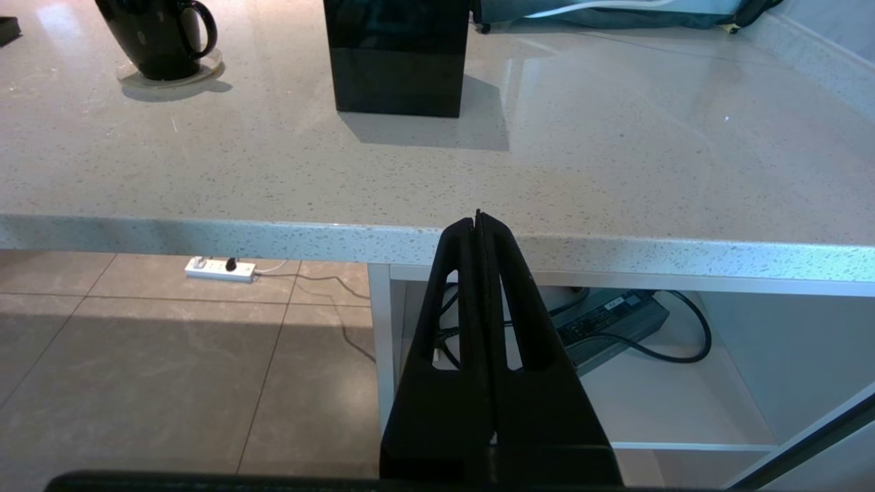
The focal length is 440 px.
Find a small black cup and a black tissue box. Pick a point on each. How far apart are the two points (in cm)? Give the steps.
Small black cup: at (153, 35), depth: about 45.4 cm
Black tissue box: at (398, 54), depth: about 41.5 cm
Difference in the image plane: about 26.3 cm
Depth difference = 45.4 - 41.5 = 3.9 cm
Total distance = sqrt(difference in the image plane^2 + depth difference^2) = sqrt(26.3^2 + 3.9^2) = 26.6 cm
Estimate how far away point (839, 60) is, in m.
0.558
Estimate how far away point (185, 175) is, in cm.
36.1
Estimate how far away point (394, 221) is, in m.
0.335
